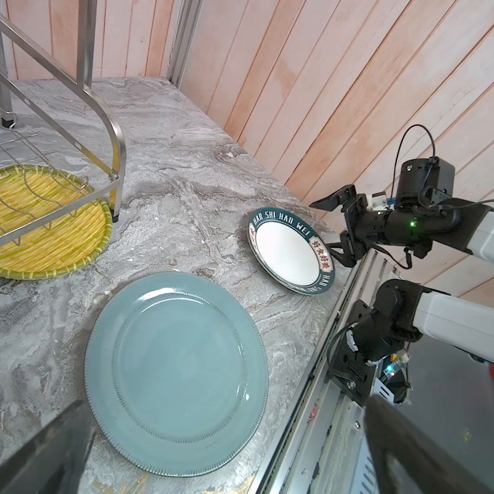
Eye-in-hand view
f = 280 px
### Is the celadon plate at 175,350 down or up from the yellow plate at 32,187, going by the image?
down

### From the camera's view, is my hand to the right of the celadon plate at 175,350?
yes

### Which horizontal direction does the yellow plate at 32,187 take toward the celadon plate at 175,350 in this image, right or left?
right

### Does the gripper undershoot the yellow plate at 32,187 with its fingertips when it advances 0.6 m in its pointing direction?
no

